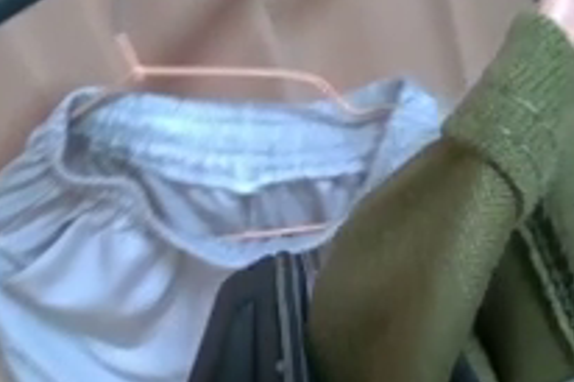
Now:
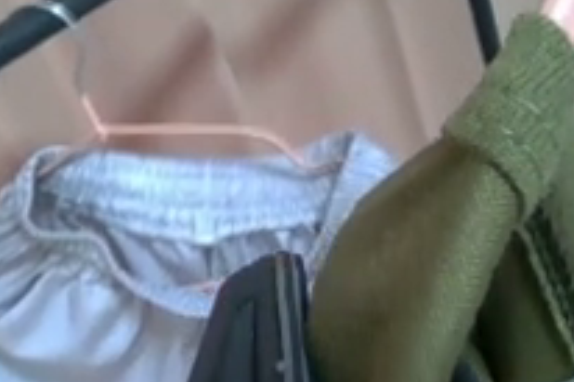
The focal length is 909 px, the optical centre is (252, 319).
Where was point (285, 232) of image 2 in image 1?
[328, 182]
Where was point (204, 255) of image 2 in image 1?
[243, 204]
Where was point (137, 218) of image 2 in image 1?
[174, 164]
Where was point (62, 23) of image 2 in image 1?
out of view
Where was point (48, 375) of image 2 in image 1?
[78, 324]
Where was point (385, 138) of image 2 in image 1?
[432, 84]
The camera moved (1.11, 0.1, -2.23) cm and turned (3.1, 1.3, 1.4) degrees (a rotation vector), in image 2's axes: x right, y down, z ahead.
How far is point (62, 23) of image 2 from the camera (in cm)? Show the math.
Match in image 1: out of view, so can't triangulate
Depth ≈ 56.3 cm
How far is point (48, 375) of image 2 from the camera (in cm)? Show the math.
Match in image 1: (78, 324)
Lens distortion: small
Corrected for the turn = (78, 324) rotated by (-3.1, -1.3, -1.4) degrees = (57, 378)
Disparity in x = 57 - 48 = 9 px, too small to triangulate
Depth ≈ 74.8 cm
